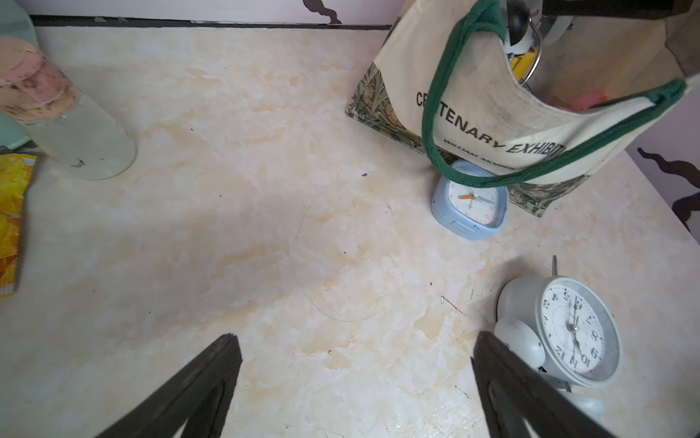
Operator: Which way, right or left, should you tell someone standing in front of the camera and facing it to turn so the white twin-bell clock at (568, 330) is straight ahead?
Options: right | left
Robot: left
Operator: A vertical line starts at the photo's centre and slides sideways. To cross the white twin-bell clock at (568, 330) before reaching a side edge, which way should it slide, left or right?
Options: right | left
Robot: right
